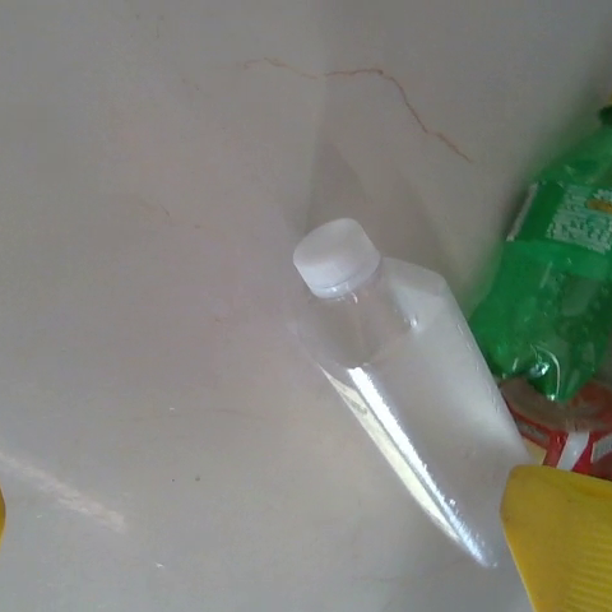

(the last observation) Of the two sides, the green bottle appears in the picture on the right.
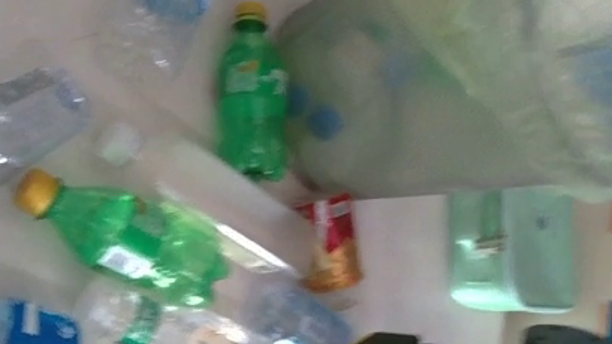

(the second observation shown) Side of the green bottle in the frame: left.
